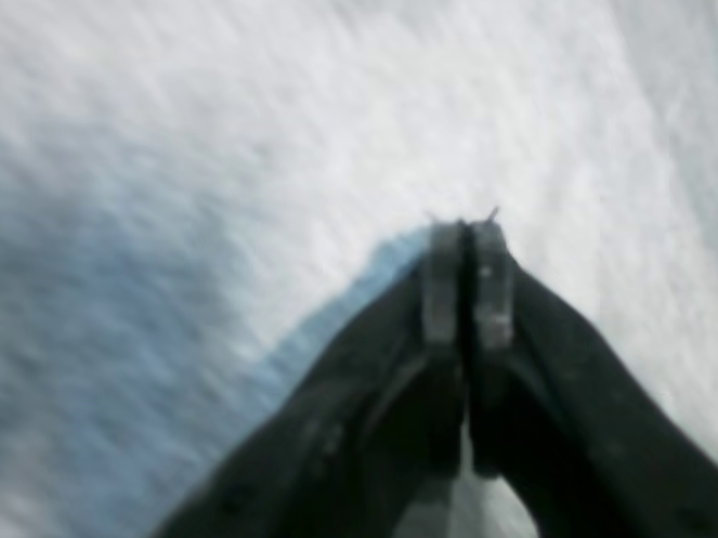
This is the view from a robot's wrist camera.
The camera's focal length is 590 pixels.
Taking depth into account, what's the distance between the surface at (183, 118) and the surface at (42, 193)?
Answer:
Approximately 0.022 metres
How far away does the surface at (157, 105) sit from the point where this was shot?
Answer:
Approximately 0.098 metres
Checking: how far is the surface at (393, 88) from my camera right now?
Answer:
Approximately 0.116 metres
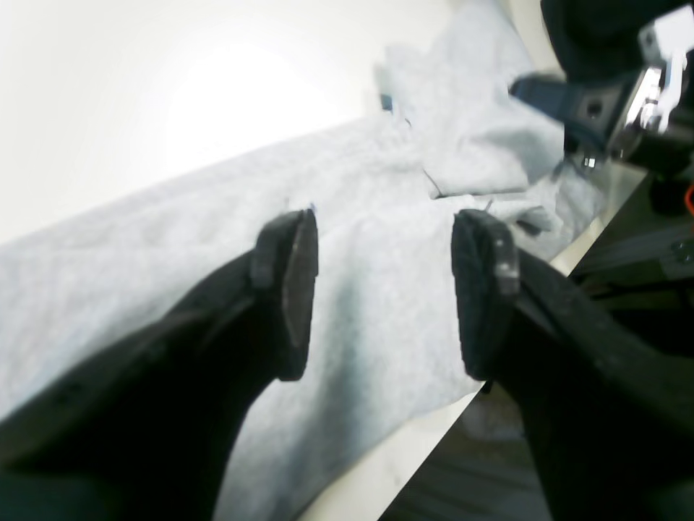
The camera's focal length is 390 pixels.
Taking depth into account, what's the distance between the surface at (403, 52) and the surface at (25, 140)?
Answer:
Approximately 0.248 metres
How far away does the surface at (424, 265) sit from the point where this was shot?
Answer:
Approximately 0.259 metres
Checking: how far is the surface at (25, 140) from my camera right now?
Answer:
Approximately 0.185 metres
